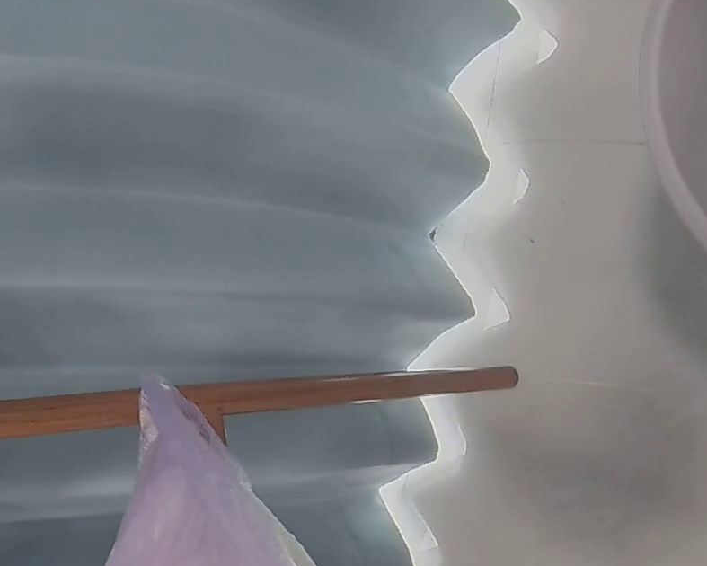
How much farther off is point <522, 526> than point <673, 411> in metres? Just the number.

0.12

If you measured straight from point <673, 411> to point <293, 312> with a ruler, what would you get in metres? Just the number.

0.38

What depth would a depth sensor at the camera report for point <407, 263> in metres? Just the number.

0.56

